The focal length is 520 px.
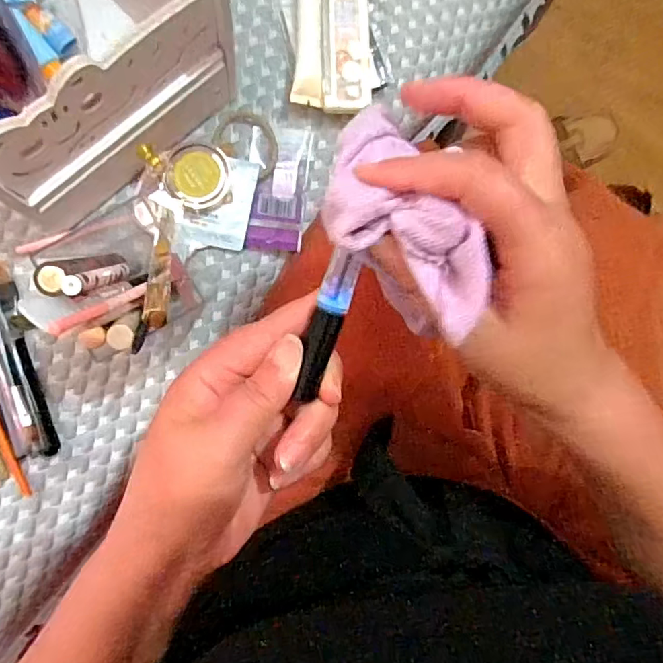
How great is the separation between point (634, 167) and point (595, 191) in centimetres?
32.4

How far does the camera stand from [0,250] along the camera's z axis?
37.4 centimetres

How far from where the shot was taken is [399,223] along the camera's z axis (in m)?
0.21

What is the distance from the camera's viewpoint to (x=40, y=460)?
1.249 feet

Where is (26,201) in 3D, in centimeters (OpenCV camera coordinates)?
(-19.4, -8.3, 31.7)

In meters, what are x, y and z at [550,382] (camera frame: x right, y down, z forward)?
(0.094, 0.021, 0.232)

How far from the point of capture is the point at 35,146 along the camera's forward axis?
0.29 metres

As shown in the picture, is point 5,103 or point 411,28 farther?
point 411,28

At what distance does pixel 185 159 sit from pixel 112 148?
0.179 ft

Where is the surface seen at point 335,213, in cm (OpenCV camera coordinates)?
(0.1, -4.7, 20.6)

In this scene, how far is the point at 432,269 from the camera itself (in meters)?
0.21

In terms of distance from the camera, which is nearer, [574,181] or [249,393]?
[249,393]

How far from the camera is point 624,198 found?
0.89 meters

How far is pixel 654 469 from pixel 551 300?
121 mm

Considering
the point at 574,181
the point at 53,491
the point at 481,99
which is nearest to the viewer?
the point at 481,99

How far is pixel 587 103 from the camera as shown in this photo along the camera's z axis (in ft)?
3.29

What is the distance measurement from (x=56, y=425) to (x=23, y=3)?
0.28 metres

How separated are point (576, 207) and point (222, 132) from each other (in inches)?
28.27

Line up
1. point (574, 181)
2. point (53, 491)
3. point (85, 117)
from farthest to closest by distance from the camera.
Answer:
point (574, 181) > point (53, 491) > point (85, 117)

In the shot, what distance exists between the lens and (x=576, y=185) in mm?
882

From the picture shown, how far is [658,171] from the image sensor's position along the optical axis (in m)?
1.10

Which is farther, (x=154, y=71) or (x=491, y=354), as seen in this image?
(x=154, y=71)

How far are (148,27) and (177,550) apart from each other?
0.27m
